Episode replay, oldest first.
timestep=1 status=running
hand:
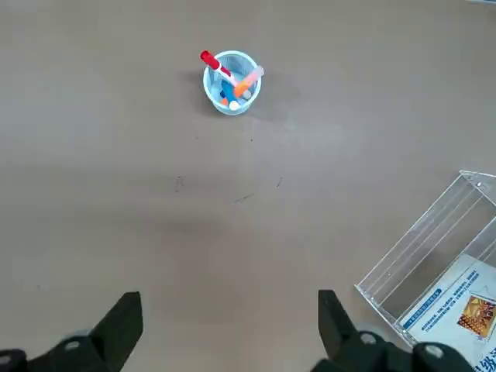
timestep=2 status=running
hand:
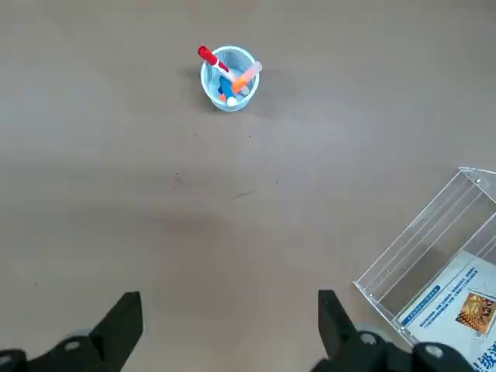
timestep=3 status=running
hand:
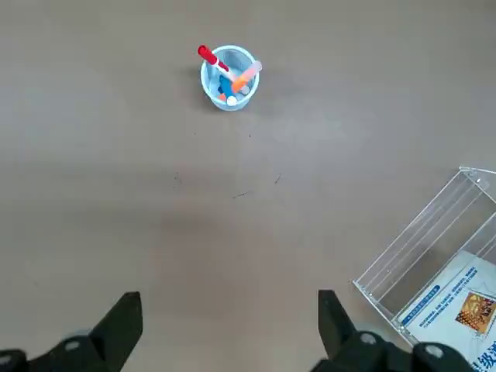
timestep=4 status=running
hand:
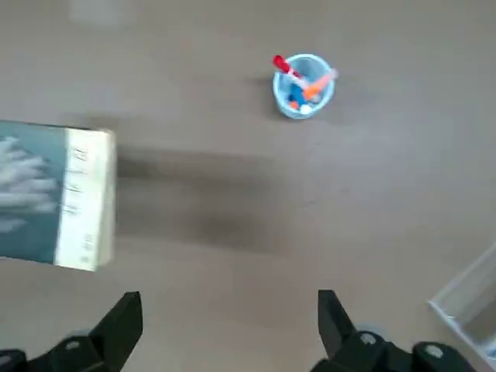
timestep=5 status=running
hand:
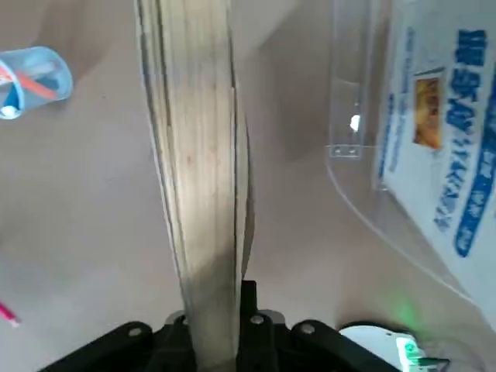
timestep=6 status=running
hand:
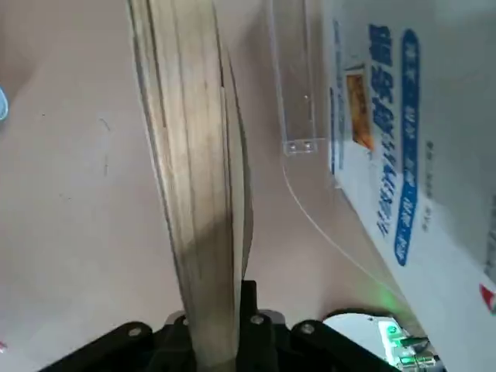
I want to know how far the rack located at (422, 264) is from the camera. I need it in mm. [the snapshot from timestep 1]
607
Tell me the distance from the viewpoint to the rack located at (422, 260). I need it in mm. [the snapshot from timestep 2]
606
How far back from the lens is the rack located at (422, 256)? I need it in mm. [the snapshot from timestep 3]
605
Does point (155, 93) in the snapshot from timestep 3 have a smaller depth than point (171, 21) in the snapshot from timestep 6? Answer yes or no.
No
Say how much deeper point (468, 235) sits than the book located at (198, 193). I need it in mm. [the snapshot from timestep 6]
32
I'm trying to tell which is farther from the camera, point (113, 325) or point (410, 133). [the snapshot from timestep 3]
point (410, 133)
